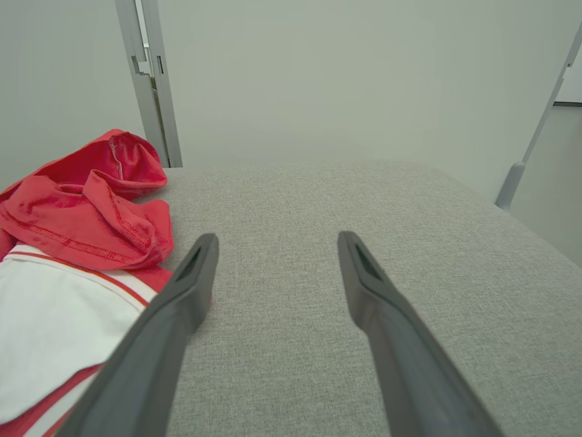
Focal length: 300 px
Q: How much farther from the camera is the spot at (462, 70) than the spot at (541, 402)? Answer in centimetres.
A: 54.8 centimetres.
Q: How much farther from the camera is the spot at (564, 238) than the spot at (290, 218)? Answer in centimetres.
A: 116.8 centimetres.
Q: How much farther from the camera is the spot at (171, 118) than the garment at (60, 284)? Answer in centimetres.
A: 50.0 centimetres.
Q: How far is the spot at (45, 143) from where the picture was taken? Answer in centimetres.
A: 67.4 centimetres.
